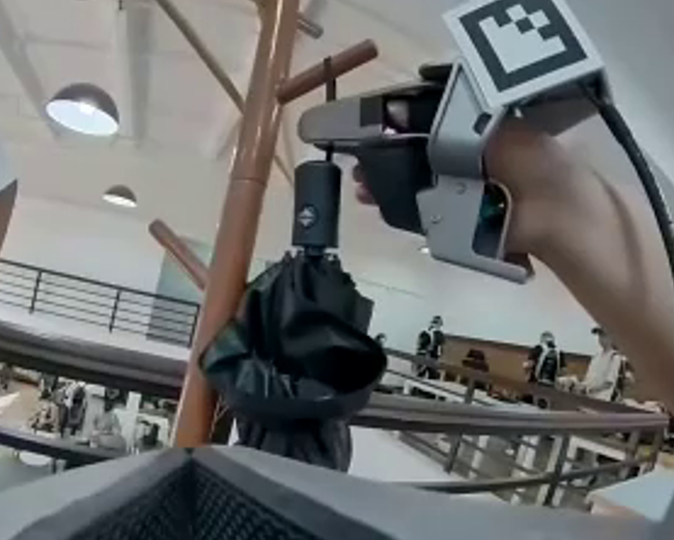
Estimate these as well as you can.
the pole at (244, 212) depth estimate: 290 mm
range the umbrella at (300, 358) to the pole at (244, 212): 123 mm
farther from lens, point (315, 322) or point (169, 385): Point (169, 385)
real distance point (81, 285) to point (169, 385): 5662 mm
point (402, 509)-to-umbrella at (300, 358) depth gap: 179 mm
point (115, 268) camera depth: 5183 mm
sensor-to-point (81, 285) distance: 4925 mm
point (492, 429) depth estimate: 1010 mm
